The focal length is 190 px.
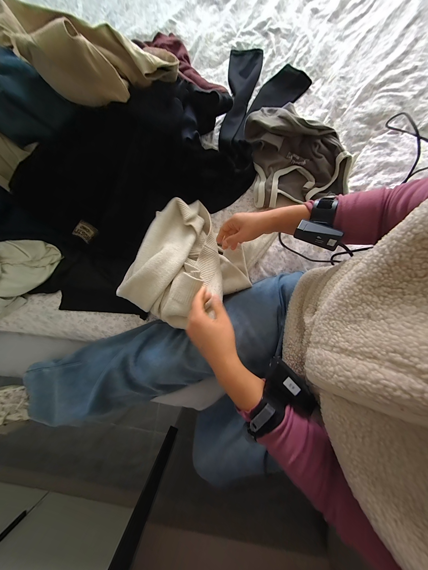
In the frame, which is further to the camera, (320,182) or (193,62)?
(193,62)

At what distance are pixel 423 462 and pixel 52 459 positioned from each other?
1322 mm

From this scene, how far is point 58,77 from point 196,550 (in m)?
1.937

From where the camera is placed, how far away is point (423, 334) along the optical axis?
139mm

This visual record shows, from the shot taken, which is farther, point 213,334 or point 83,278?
point 83,278

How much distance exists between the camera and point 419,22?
57.2 centimetres

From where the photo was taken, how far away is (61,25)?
0.302 metres

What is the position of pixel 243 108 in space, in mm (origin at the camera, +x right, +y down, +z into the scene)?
(99, -584, 628)

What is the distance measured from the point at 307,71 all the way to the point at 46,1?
0.950 metres

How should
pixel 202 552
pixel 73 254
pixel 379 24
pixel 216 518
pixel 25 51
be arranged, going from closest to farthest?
pixel 25 51 < pixel 73 254 < pixel 379 24 < pixel 216 518 < pixel 202 552

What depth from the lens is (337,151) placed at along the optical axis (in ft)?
1.652

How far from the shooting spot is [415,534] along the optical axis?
0.435 feet

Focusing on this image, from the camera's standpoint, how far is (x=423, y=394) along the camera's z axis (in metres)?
0.125

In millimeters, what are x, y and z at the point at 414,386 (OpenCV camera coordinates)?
(137, 69, 129)

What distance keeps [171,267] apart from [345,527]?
43.4 cm

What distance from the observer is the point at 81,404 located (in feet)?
1.434

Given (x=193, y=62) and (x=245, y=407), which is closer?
(x=245, y=407)

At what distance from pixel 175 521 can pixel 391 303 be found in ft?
3.525

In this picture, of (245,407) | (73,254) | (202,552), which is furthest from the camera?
(202,552)

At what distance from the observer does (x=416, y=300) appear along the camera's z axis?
15.5 cm

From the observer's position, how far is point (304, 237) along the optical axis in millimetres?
317

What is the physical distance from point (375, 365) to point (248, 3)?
1240 mm

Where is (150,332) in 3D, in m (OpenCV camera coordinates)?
(-0.145, 0.107, 0.432)
